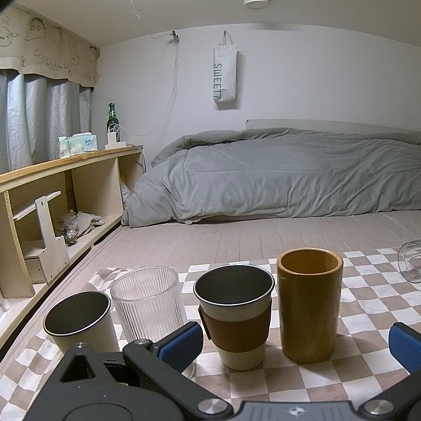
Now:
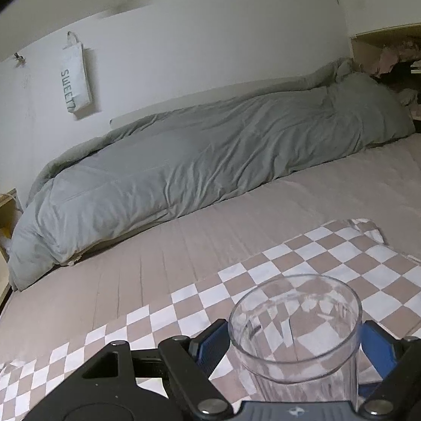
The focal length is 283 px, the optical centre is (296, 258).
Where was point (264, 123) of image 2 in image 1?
[377, 163]
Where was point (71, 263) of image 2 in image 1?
[189, 222]
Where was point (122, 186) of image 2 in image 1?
[254, 177]
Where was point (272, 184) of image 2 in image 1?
[375, 215]
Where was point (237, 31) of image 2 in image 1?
[367, 77]
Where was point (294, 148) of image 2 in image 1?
[398, 190]
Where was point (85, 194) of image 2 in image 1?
[219, 172]
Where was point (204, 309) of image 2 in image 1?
hidden
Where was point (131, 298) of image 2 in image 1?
[252, 259]
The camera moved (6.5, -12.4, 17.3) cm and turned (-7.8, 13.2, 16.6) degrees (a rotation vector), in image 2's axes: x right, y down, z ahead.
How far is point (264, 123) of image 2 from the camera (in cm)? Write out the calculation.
Same point in image 1: (377, 163)
Lens distortion: too large to triangulate
Depth ≈ 104.1 cm
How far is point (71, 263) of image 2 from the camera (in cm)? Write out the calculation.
Same point in image 1: (189, 222)
Lens distortion: too large to triangulate
Depth ≈ 69.9 cm
